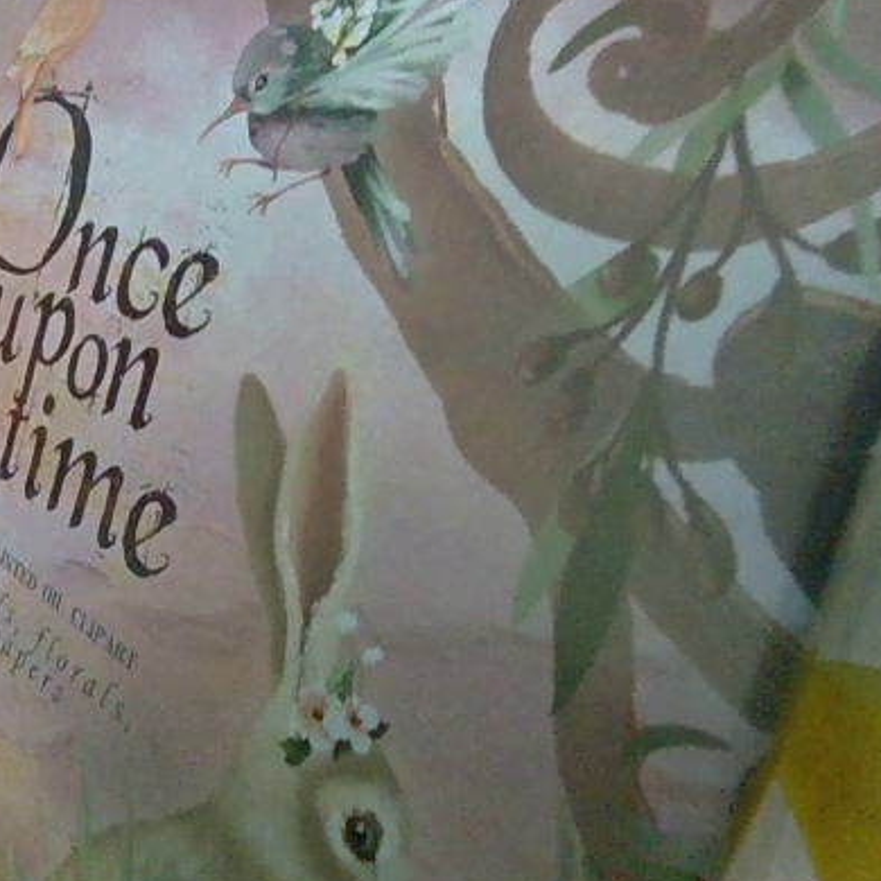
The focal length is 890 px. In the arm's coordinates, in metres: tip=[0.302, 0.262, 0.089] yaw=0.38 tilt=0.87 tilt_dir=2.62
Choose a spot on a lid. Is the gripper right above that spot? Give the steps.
Lid: at (459, 394)
Going straight down, the gripper lands at: (339, 708)
Gap right in the picture ≈ 0.018 m
Gap up in the picture ≈ 0.031 m
Picture right, in the arm's axes = (cos(yaw), sin(yaw)) = (cos(0.38), sin(0.38)) = (0.929, 0.371)
Picture up, in the arm's axes = (-sin(yaw), cos(yaw)) = (-0.371, 0.929)
Move = gap right * picture right + gap up * picture up = 0.018 * (0.929, 0.371) + 0.031 * (-0.371, 0.929) = (0.005, 0.035) m
New position = tip + move = (0.302, 0.262) + (0.005, 0.035) = (0.307, 0.297) m
Distance to move = sqrt(0.005^2 + 0.035^2) = 0.035 m
Lined up (within 0.02 m)? 0.035 >= 0.02, so no
